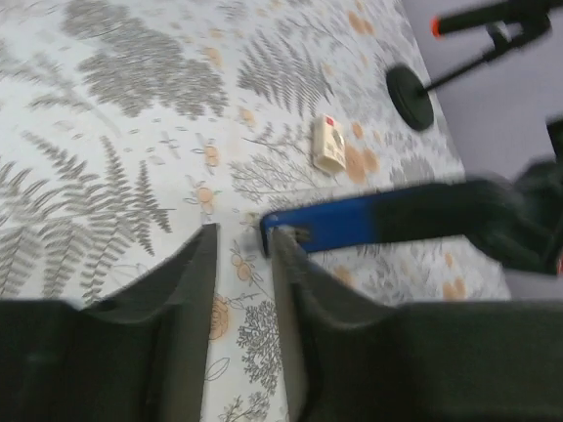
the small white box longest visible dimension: 5.9 cm
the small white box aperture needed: 3.2 cm
